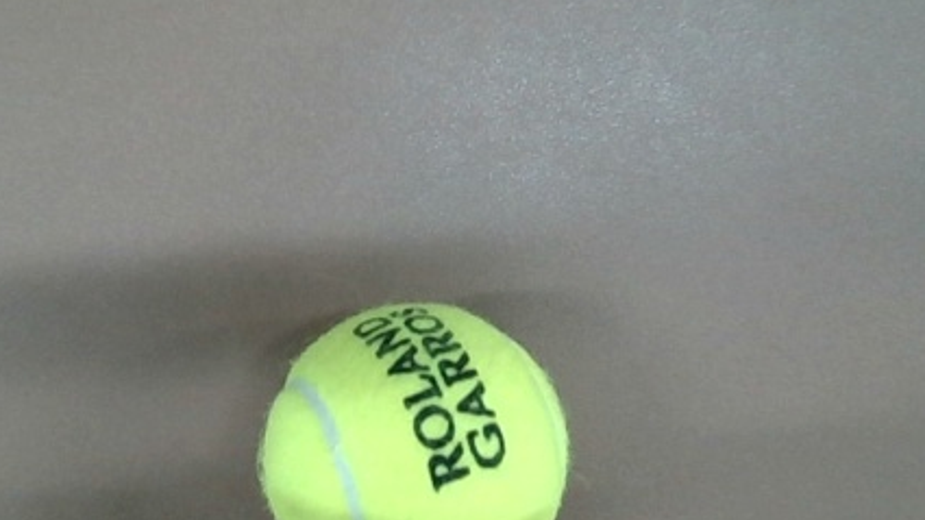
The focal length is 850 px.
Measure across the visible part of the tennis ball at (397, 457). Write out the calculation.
Actual span ≈ 6.5 cm
Opposite edges: (260, 457), (566, 457)
Span in pixels = 566 − 260 = 306 px
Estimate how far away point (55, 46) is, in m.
0.215
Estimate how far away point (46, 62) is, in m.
0.216
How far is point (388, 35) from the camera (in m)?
0.214
